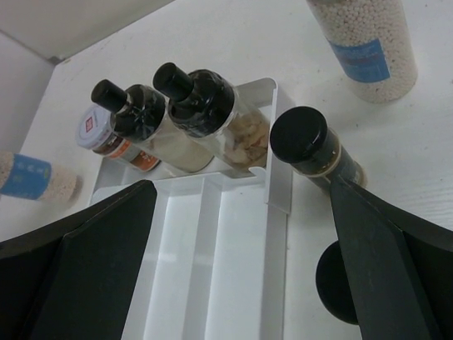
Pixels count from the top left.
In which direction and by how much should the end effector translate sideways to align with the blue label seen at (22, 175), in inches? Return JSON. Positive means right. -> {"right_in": -12.4}
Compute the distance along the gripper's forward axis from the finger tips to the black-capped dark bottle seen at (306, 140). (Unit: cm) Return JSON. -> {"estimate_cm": 5.5}
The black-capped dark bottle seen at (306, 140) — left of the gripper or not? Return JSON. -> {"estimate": false}
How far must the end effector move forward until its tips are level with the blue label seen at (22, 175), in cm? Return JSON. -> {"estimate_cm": 17.8}
